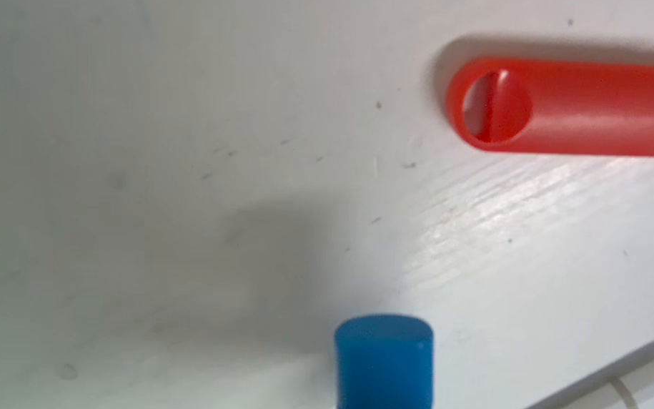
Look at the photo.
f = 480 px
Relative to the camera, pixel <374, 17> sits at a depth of 0.087 metres.
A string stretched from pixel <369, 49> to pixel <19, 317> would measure 0.090 metres.
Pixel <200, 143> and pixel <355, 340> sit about 0.046 metres from each other.
